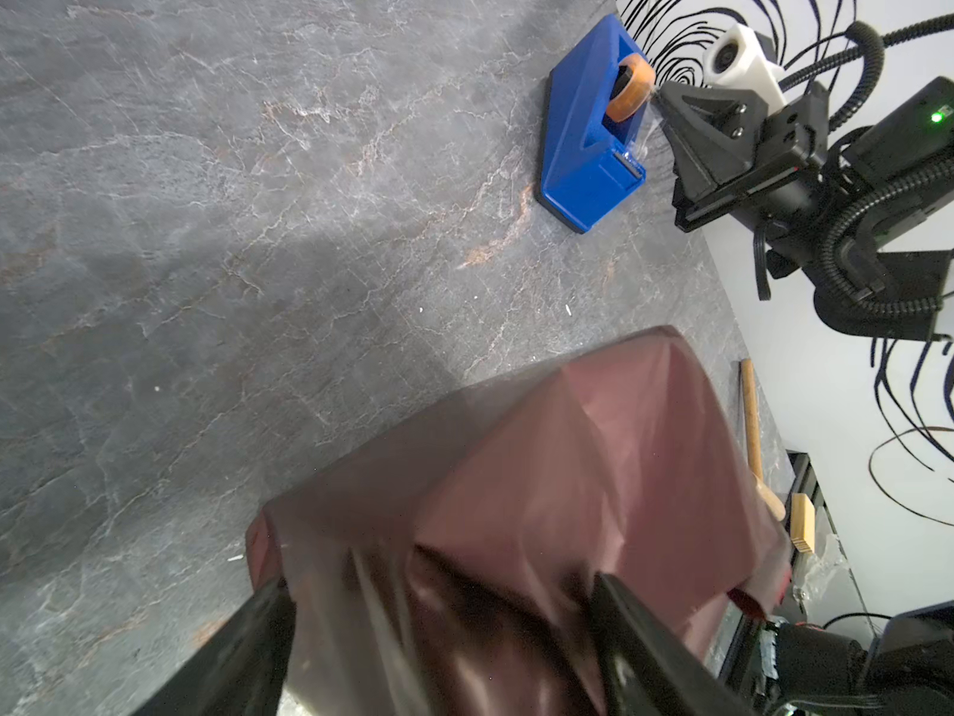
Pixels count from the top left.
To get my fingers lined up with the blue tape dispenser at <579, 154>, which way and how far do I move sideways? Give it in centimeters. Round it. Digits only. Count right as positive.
+11

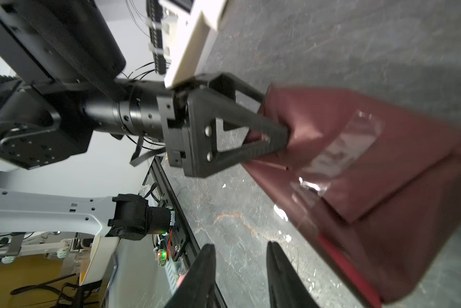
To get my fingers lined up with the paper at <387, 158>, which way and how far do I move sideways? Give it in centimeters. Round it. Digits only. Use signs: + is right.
+8

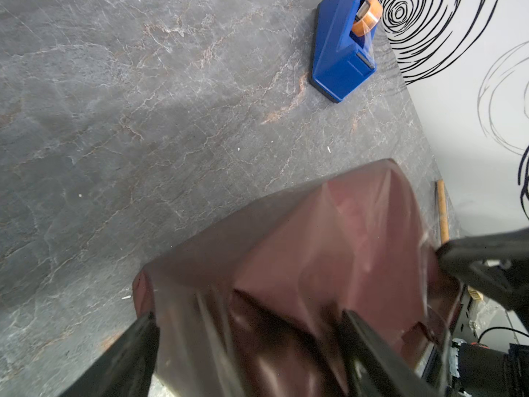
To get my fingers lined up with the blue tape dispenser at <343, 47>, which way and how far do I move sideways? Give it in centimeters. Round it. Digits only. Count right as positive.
+12

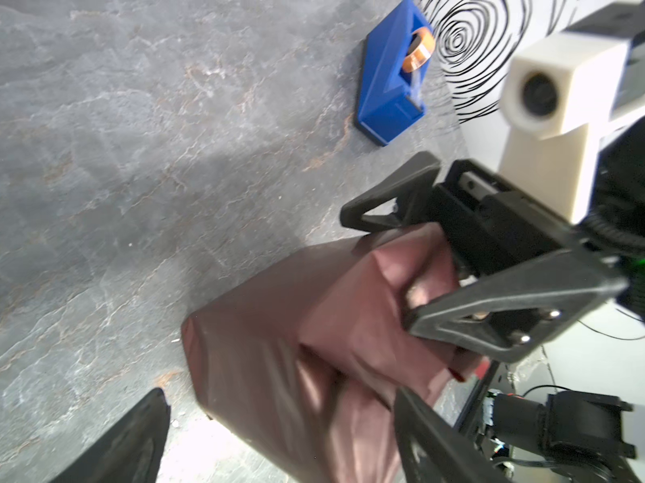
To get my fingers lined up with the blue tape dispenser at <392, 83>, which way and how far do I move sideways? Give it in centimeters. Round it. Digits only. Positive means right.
+13

